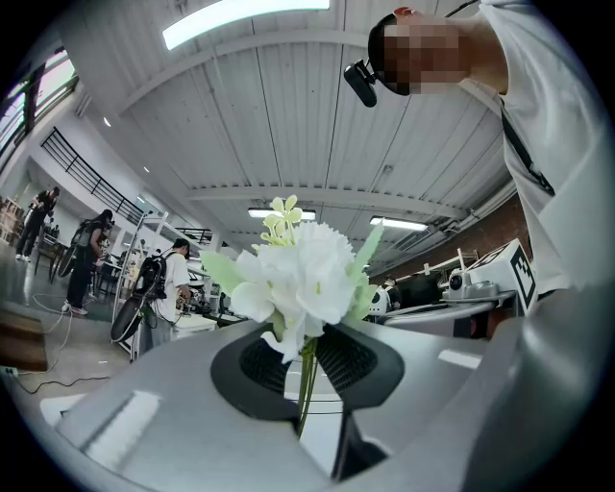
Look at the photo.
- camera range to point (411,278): 326 centimetres
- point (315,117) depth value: 131 centimetres
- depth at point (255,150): 173 centimetres
